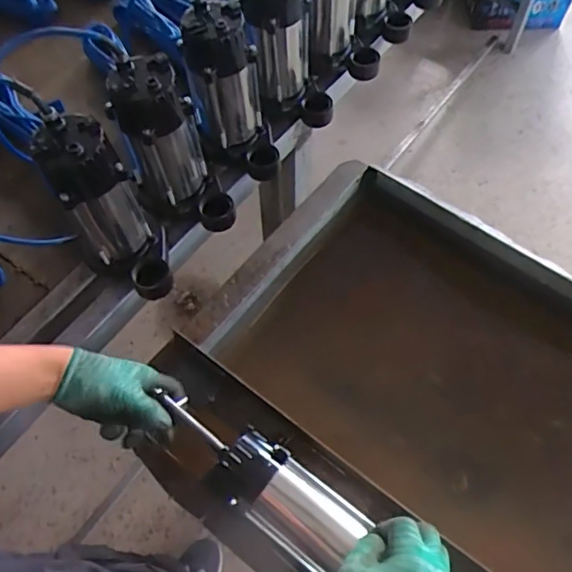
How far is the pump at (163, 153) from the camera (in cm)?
77.7
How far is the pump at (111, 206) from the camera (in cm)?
71.5
